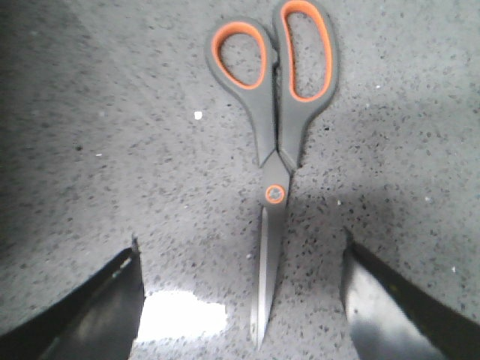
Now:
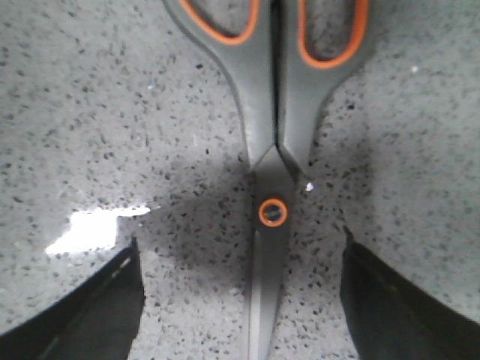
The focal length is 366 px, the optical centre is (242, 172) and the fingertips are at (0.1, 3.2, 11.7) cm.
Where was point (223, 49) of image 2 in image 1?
[243, 92]
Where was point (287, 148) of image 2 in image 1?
[284, 151]
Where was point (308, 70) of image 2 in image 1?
[296, 103]
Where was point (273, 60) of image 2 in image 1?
[274, 99]
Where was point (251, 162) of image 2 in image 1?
[260, 160]
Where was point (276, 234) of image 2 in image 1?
[277, 211]
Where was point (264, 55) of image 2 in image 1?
[269, 96]
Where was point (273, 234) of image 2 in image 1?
[275, 210]
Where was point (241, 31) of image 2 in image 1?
[254, 83]
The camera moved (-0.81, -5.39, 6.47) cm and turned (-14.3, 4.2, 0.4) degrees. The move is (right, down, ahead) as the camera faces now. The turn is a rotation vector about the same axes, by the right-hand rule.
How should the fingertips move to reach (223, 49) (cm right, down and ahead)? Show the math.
Match in image 1: (243, 92)
Lens distortion: small
Without the rotation = (243, 92) rotated by (14.3, -4.2, -0.4) degrees = (214, -12)
Disparity in y = -12 - 49 = -61 px
Pixels from centre = -12 - 172 = -184 px
Depth = (focal length * move down - pixels from centre * move ahead) / disparity = (366 * (-5.39) - (-184) * 6.47) / (-61) = (-1972.74 - (-1190.48)) / (-61) = -782.26 / (-61) = 12.8 cm
Right of the camera = (x - centre x) * depth / focal length = (223 - 242) * 12.8 / 366 = -0.7 cm
Down from the camera = (y - centre y) * depth / focal length = (49 - 172) * 12.8 / 366 = -4.3 cm
From the fingertips = (right, down, depth) - fingertips = (-0.7, -4.3, 12.8) - (0.1, 3.2, 11.7) = (-0.8, -7.5, 1.1) cm
Between the fingers? no
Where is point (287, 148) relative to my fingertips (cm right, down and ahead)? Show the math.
Match in image 1: (284, 151)
Lens distortion: small
Without the rotation = (284, 151) rotated by (14.3, -4.2, -0.4) degrees = (258, 56)
Disparity in y = 56 - 148 = -92 px
Pixels from centre = 56 - 172 = -116 px
Depth = (focal length * move down - pixels from centre * move ahead) / disparity = (366 * (-5.39) - (-116) * 6.47) / (-92) = (-1972.74 - (-750.52)) / (-92) = -1222.22 / (-92) = 13.3 cm
Right of the camera = (x - centre x) * depth / focal length = (287 - 242) * 13.3 / 366 = 1.6 cm
Down from the camera = (y - centre y) * depth / focal length = (148 - 172) * 13.3 / 366 = -0.9 cm
From the fingertips = (right, down, depth) - fingertips = (1.6, -0.9, 13.3) - (0.1, 3.2, 11.7) = (1.5, -4.1, 1.6) cm
Between the fingers? no
